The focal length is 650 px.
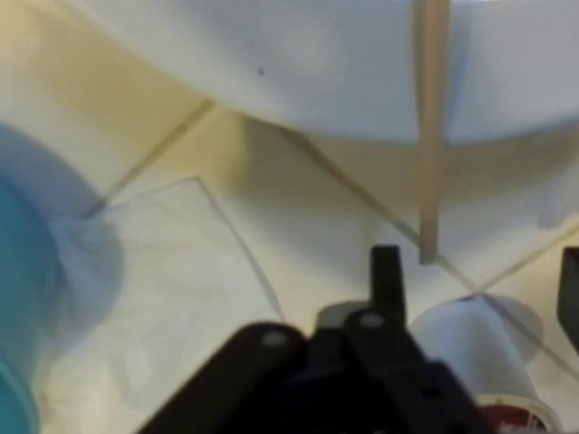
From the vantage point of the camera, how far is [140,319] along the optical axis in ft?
0.752

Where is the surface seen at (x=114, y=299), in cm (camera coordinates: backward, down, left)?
(-22.4, 2.7, 5.7)

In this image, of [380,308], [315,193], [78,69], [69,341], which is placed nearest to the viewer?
[380,308]

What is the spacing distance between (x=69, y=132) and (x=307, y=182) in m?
0.068

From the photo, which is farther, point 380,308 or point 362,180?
point 362,180

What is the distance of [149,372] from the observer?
0.792 feet

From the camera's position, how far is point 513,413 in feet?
0.615

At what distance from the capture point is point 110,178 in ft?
0.651

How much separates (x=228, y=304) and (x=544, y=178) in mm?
113

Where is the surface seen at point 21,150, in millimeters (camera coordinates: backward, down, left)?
(-193, -19, 75)

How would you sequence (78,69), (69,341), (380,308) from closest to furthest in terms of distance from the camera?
(380,308) < (78,69) < (69,341)

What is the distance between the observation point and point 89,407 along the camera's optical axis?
0.820ft

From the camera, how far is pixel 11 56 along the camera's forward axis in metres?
0.176

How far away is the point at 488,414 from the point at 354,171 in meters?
0.083

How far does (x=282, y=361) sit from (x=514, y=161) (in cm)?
11.1

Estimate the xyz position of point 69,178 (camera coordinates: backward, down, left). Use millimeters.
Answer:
(-199, -11, 64)

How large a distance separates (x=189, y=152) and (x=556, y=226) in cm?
11.9

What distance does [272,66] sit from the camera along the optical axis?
0.150 m

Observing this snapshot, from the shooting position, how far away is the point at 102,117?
0.610 feet

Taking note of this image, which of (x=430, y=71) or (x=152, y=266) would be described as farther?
(x=152, y=266)

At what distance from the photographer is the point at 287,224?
0.680 feet

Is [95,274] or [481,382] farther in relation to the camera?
[95,274]

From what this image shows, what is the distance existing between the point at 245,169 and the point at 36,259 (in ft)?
0.203
